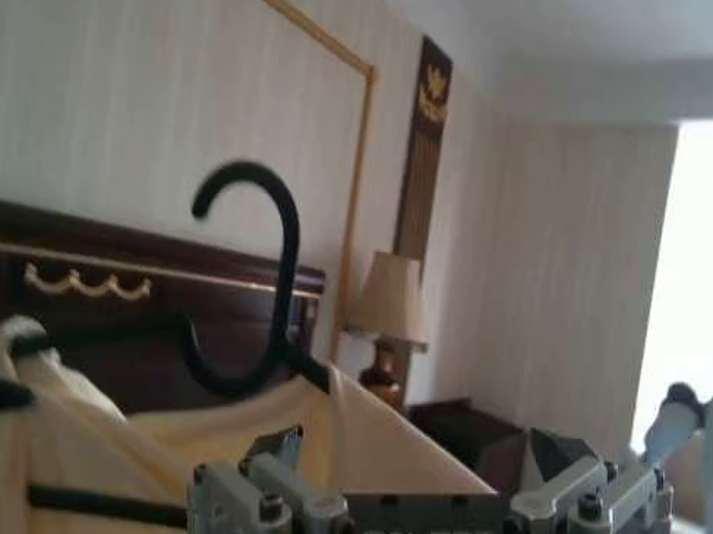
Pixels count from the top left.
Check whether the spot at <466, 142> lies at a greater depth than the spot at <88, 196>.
yes

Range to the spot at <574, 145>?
10.7ft

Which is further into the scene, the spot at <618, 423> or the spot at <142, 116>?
the spot at <618, 423>

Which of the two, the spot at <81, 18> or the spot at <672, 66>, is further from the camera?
the spot at <672, 66>

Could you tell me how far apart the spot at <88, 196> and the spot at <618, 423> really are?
9.8ft

